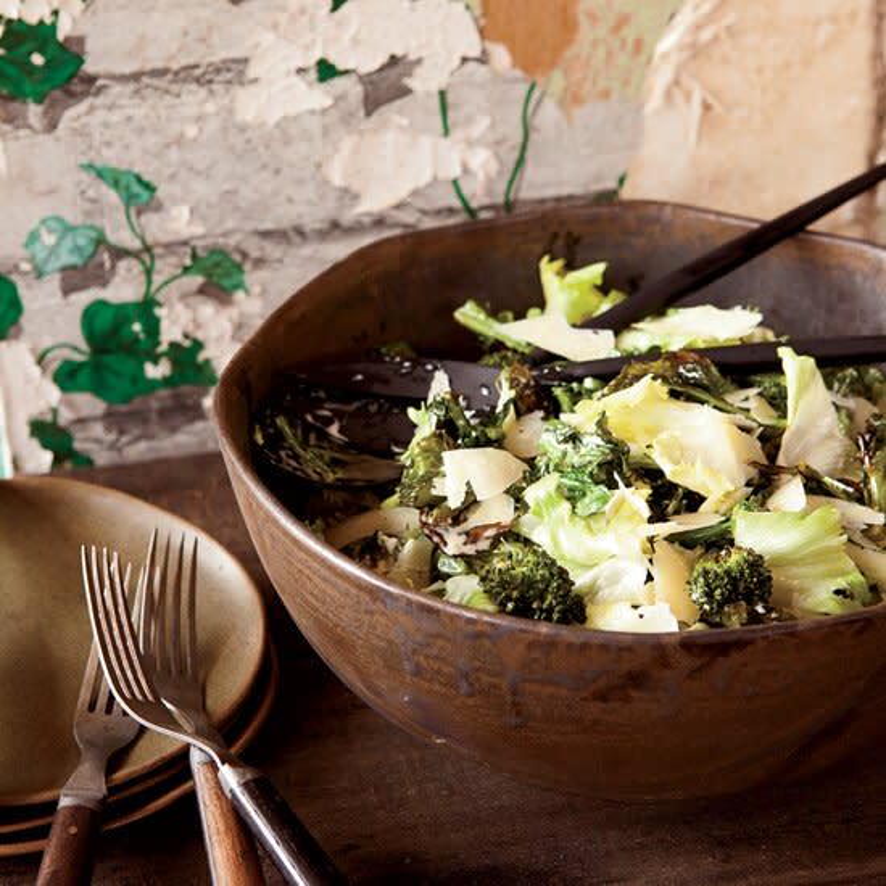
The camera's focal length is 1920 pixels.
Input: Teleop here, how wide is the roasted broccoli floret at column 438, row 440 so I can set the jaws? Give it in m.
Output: Edge to edge, the roasted broccoli floret at column 438, row 440 spans 0.04 m.
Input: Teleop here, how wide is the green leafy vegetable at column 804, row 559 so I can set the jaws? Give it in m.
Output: Edge to edge, the green leafy vegetable at column 804, row 559 spans 0.06 m.
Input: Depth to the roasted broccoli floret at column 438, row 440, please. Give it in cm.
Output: The camera is separated from the roasted broccoli floret at column 438, row 440 by 86 cm.
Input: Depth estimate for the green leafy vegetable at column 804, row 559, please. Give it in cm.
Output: Relative to the camera, the green leafy vegetable at column 804, row 559 sits at a depth of 79 cm.
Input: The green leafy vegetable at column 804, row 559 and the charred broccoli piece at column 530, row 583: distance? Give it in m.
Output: The 3D distance between the green leafy vegetable at column 804, row 559 and the charred broccoli piece at column 530, row 583 comes to 0.11 m.
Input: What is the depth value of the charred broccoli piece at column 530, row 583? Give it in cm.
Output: The camera sees the charred broccoli piece at column 530, row 583 at a depth of 78 cm.
